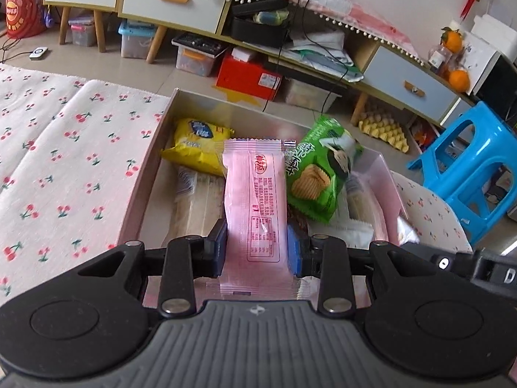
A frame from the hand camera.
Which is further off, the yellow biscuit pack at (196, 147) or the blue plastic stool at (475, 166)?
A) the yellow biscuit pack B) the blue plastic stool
B
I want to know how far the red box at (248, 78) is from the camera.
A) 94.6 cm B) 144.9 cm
A
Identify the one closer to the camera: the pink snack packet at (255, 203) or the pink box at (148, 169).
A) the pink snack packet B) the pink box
A
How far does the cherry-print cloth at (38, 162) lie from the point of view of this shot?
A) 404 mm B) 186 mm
B
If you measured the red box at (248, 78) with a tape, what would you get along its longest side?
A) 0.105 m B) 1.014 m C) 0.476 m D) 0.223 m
D
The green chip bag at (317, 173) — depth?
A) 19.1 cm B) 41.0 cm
A
